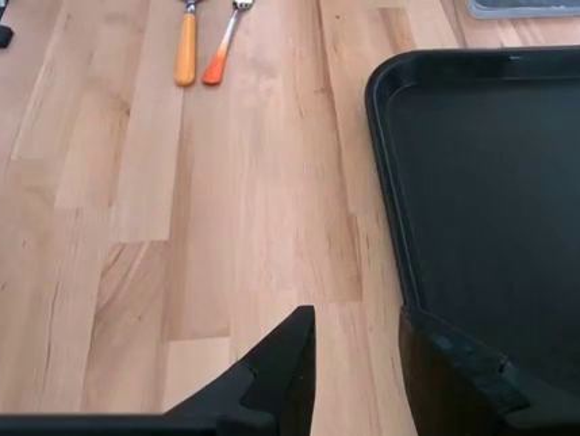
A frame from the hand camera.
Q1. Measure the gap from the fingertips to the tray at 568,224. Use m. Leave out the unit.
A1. 0.30

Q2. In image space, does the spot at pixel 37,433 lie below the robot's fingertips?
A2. yes

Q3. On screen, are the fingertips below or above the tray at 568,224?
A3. below

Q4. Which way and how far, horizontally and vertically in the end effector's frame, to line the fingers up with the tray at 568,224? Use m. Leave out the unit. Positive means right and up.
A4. 0.19, -0.05

